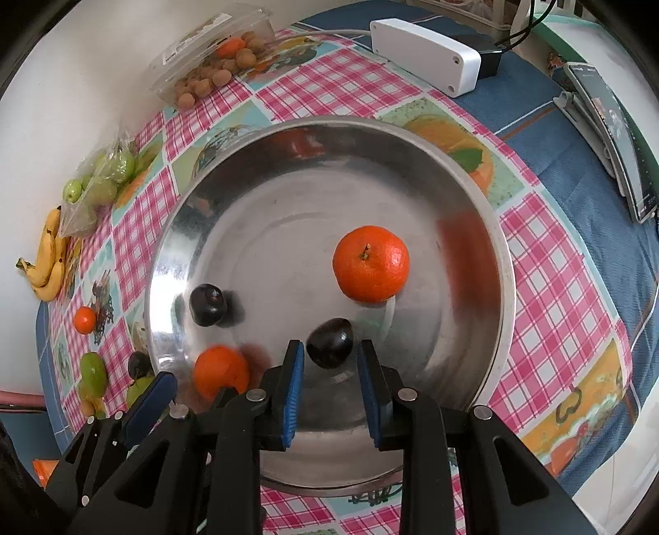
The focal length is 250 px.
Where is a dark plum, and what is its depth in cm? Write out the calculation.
Position in the image: (330, 342)
Endpoints: (311, 359), (352, 329)
Size in the image = √((352 − 311)² + (359 − 329)²) = 51 px
Physical size ≈ 2.4 cm
Distance from the camera = focal length × physical size / size in the image = 250 × 2.4 / 51 = 11.8 cm
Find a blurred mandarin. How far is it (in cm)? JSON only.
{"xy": [220, 372], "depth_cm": 13.6}
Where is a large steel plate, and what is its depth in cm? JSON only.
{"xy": [473, 362], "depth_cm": 10.7}
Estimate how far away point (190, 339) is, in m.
0.166
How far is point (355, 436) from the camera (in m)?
0.129
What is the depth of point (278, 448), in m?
0.065
